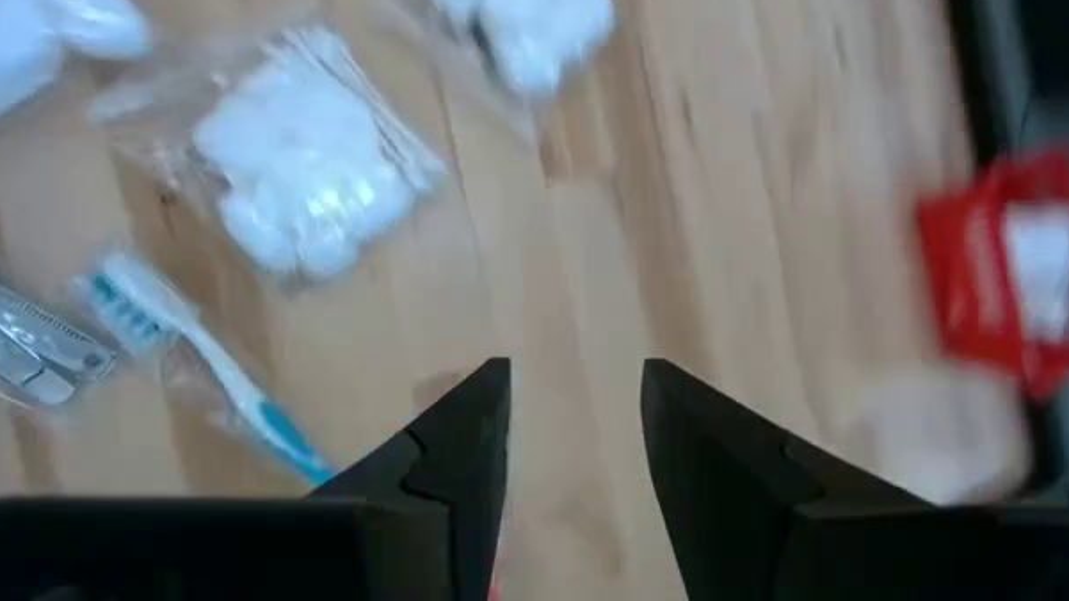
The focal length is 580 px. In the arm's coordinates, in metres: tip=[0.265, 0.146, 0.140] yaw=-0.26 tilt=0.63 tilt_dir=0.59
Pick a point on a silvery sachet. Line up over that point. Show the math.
Silvery sachet: at (16, 336)
Where the gripper would land: (392, 358)
Offset right in the image ≈ -0.127 m
Offset up in the image ≈ 0.009 m
Image right, in the arm's axes = (cos(yaw), sin(yaw)) = (cos(-0.26), sin(-0.26)) = (0.966, -0.257)
Image up, in the arm's axes = (-sin(yaw), cos(yaw)) = (0.257, 0.966)
Move = offset right × image right + offset up × image up = -0.127 × (0.966, -0.257) + 0.009 × (0.257, 0.966) = (-0.120, 0.041) m
New position = tip + move = (0.265, 0.146) + (-0.120, 0.041) = (0.145, 0.187) m
Distance to move = √((-0.120)² + 0.041²) = 0.127 m
Lined up already (within 0.02 m)? 0.127 ≥ 0.02, so no
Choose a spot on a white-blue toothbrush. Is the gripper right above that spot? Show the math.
White-blue toothbrush: at (223, 379)
Where the gripper would land: (392, 358)
Offset right in the image ≈ -0.064 m
Offset up in the image ≈ -0.007 m
Image right, in the arm's axes = (cos(yaw), sin(yaw)) = (cos(-0.26), sin(-0.26)) = (0.966, -0.257)
Image up, in the arm's axes = (-sin(yaw), cos(yaw)) = (0.257, 0.966)
Move = offset right × image right + offset up × image up = -0.064 × (0.966, -0.257) + (-0.007) × (0.257, 0.966) = (-0.064, 0.010) m
New position = tip + move = (0.265, 0.146) + (-0.064, 0.010) = (0.201, 0.156) m
Distance to move = √((-0.064)² + 0.010²) = 0.065 m
Lined up (within 0.02 m)? 0.065 ≥ 0.02, so no
